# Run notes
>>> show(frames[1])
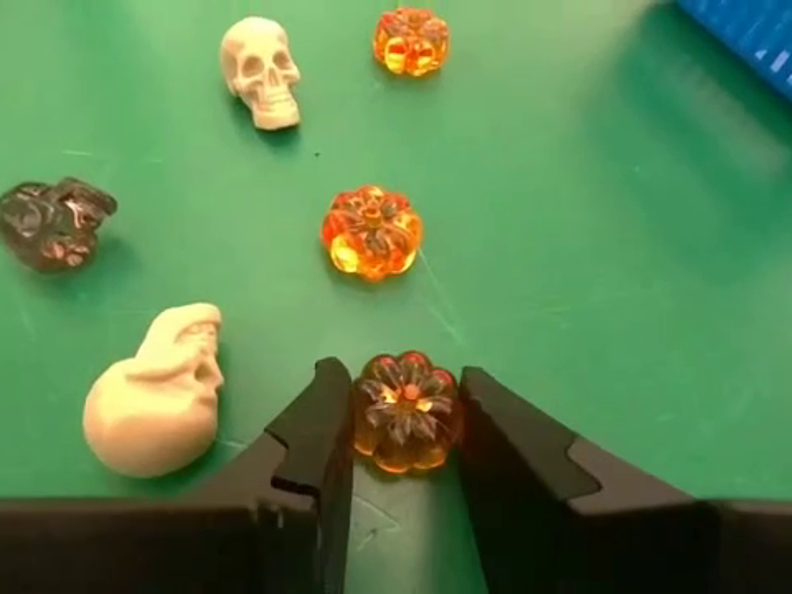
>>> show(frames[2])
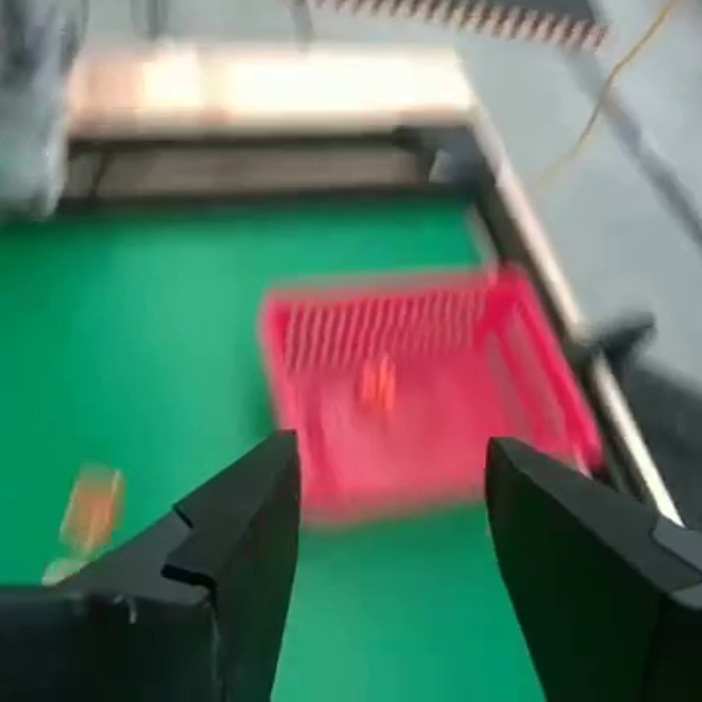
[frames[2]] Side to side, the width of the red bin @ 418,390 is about 15.5 centimetres.
